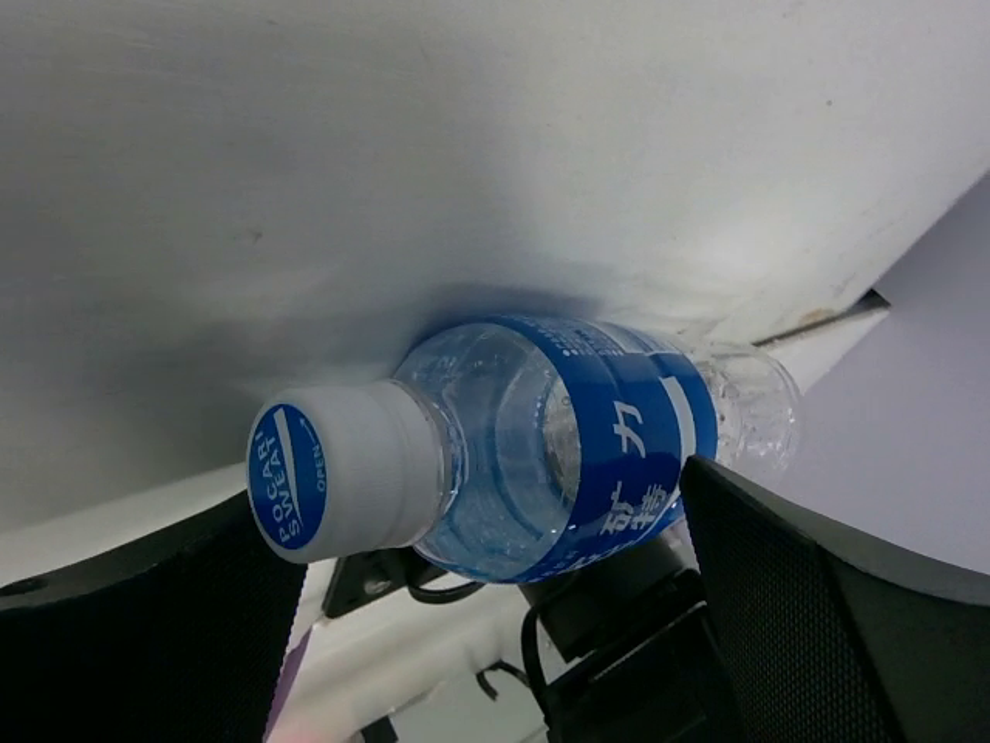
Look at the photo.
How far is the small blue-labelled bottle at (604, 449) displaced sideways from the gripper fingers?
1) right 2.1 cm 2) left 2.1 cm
1)
